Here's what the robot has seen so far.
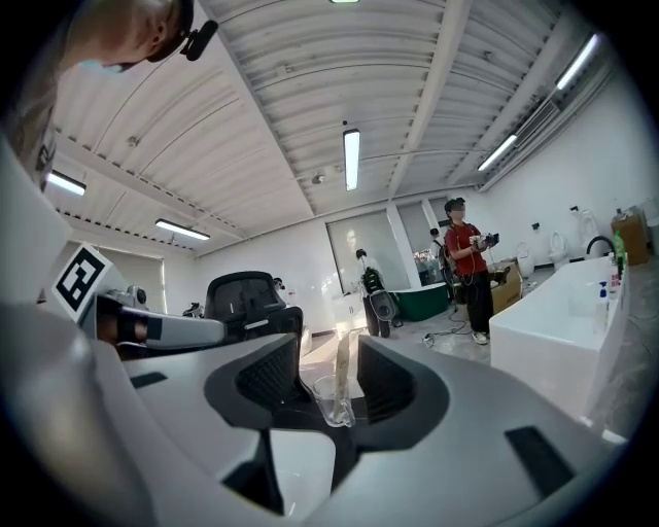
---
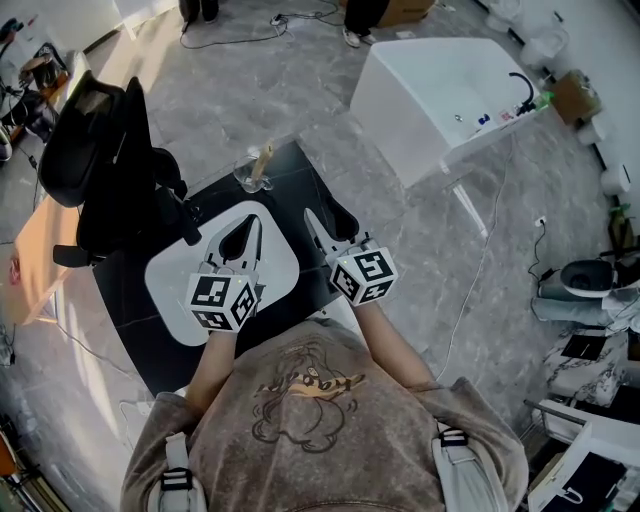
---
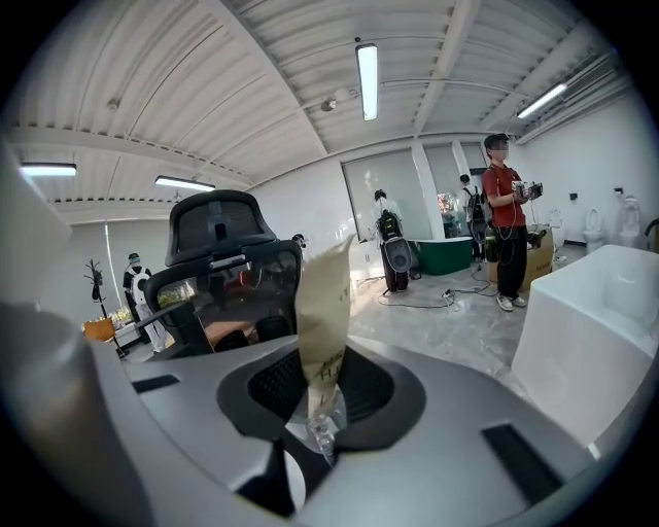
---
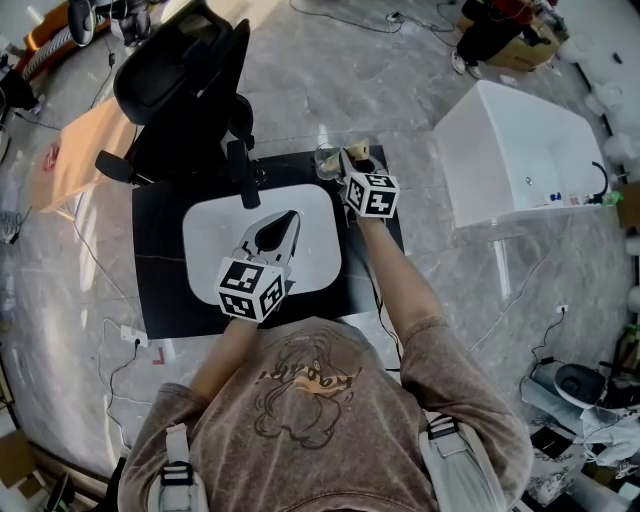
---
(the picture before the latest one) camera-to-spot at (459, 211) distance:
8.7 feet
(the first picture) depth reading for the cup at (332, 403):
0.8 feet
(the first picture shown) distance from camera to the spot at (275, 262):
11.9 feet
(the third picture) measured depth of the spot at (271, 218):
11.4 feet
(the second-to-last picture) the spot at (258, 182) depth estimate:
10.9 feet
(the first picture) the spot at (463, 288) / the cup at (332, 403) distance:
6.2 feet
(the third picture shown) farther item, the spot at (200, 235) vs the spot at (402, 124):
the spot at (402, 124)
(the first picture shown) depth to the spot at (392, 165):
8.4 feet
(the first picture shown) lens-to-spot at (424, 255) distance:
11.1 feet
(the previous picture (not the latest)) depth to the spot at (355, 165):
9.8 feet
